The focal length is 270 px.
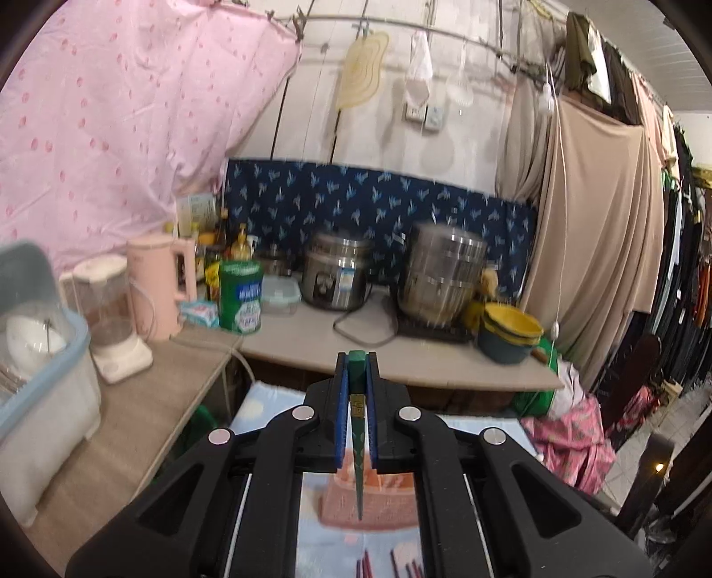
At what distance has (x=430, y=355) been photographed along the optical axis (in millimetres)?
800

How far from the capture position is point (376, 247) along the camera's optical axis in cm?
117.4

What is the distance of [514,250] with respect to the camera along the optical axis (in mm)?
1059

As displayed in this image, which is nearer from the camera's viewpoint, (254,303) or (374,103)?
(254,303)

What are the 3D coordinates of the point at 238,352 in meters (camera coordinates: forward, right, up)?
(0.596, -0.282, -0.153)

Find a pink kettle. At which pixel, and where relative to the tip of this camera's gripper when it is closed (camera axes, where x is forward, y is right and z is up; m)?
(160, 285), offset (0.380, -0.448, 0.042)

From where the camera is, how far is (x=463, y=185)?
3.837ft

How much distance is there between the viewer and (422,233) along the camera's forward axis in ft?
2.74

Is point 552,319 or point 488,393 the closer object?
point 488,393

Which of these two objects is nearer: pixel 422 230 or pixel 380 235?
pixel 422 230

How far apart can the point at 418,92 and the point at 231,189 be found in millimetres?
894

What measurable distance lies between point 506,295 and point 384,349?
655 millimetres

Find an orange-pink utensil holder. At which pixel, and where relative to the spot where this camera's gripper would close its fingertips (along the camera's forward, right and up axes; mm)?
[370,503], offset (130, 16, -230)

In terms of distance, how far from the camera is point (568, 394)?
0.80 metres

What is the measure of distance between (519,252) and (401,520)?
112.9 cm

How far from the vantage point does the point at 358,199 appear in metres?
1.09

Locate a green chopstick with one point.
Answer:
(357, 427)

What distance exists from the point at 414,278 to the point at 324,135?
30.66 inches

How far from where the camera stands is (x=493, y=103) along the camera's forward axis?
101.7 cm

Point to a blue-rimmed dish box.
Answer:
(40, 356)

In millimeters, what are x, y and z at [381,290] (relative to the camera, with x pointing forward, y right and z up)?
(1256, 111, -10)

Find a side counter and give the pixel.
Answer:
(134, 423)
